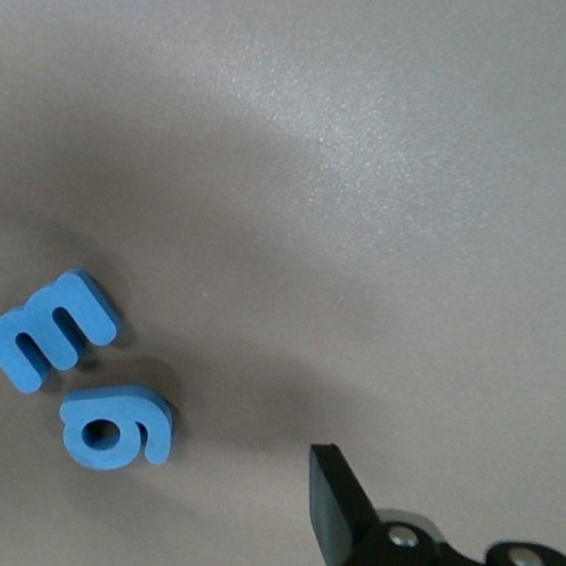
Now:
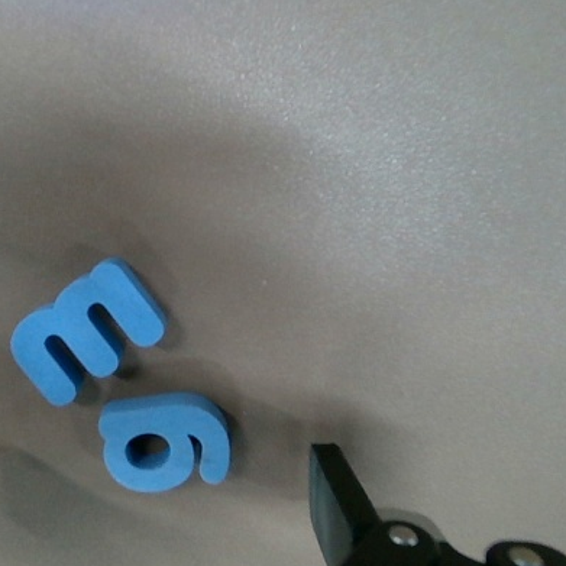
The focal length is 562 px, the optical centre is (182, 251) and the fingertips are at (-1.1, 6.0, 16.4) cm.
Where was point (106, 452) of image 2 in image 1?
[65, 434]
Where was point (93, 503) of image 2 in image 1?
[54, 477]
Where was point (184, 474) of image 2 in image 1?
[132, 455]
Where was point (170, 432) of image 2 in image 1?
[120, 419]
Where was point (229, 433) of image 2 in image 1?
[171, 422]
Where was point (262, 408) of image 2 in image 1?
[206, 398]
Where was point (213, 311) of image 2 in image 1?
[168, 313]
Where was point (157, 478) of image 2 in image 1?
[108, 457]
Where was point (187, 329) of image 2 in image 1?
[139, 330]
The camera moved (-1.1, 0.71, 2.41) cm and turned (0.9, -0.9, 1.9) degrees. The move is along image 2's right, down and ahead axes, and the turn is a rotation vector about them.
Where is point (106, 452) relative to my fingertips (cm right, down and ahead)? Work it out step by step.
Match in image 1: (65, 434)
Lens distortion: small
Corrected for the turn = (65, 434) rotated by (-0.9, 0.9, -1.9) degrees = (80, 447)
Shift in x = 80 - 106 = -26 px
Pixels from centre = 80 - 182 = -102 px
Depth = (focal length × move right - pixels from centre × move ahead) / shift = (562 × (-1.1) - (-102) × 2.41) / (-26) = (-618.2 - (-245.82)) / (-26) = -372.38 / (-26) = 14.3 cm
Right of the camera = (x - centre x) × depth / focal length = (106 - 182) × 14.3 / 562 = -1.9 cm
Down from the camera = (y - centre y) × depth / focal length = (452 - 251) × 14.3 / 562 = 5.1 cm
Offset = (right, down, depth) - fingertips = (-1.9, 5.1, 14.3) - (-1.1, 6.0, 16.4) = (-0.8, -0.9, -2.1) cm
Would closing now pinch that exact spot? maybe
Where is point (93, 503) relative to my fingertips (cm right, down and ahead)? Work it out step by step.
Match in image 1: (54, 477)
Lens distortion: small
Corrected for the turn = (54, 477) rotated by (-0.9, 0.9, -1.9) degrees = (70, 491)
Shift in x = 70 - 93 = -23 px
Pixels from centre = 70 - 182 = -112 px
Depth = (focal length × move right - pixels from centre × move ahead) / shift = (562 × (-1.1) - (-112) × 2.41) / (-23) = (-618.2 - (-269.92)) / (-23) = -348.28 / (-23) = 15.1 cm
Right of the camera = (x - centre x) × depth / focal length = (93 - 182) × 15.1 / 562 = -2.4 cm
Down from the camera = (y - centre y) × depth / focal length = (503 - 251) × 15.1 / 562 = 6.8 cm
Offset = (right, down, depth) - fingertips = (-2.4, 6.8, 15.1) - (-1.1, 6.0, 16.4) = (-1.3, 0.8, -1.3) cm
Would closing now pinch that exact spot? yes
